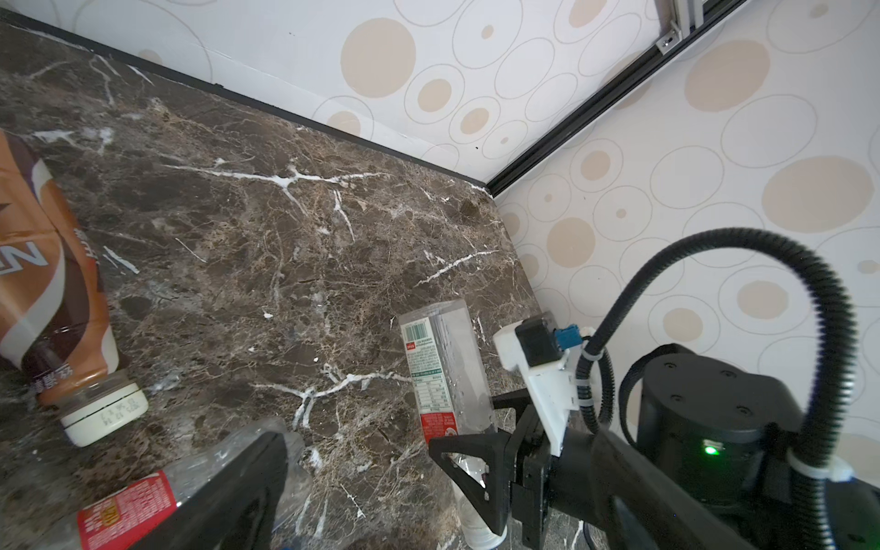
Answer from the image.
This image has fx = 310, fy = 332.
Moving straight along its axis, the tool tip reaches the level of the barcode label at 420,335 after 16 centimetres.
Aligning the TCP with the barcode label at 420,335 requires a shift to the left.
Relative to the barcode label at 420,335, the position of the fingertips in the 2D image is lower.
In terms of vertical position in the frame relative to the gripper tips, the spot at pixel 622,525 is further down.
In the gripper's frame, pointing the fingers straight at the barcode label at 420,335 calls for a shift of 1 centimetre left and 8 centimetres down.
